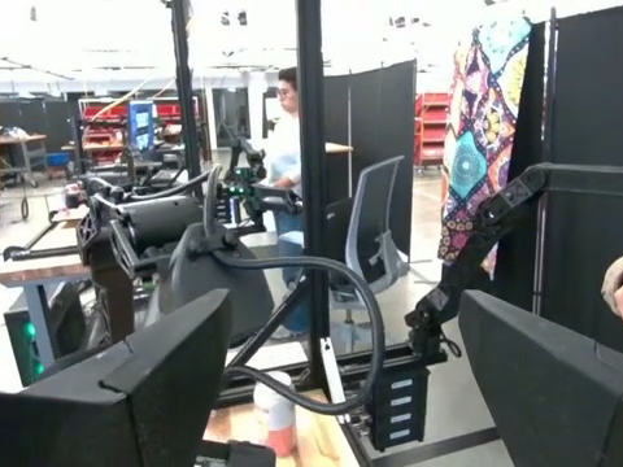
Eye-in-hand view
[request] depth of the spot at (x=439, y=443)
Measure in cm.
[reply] 175.9
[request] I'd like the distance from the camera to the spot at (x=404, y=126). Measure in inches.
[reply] 127.3
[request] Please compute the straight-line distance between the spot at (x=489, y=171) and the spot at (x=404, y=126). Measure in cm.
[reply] 106.4
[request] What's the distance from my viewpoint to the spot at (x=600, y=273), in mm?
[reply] 1994
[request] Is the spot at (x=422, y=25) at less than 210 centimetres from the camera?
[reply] No
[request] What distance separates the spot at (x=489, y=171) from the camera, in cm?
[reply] 232.6
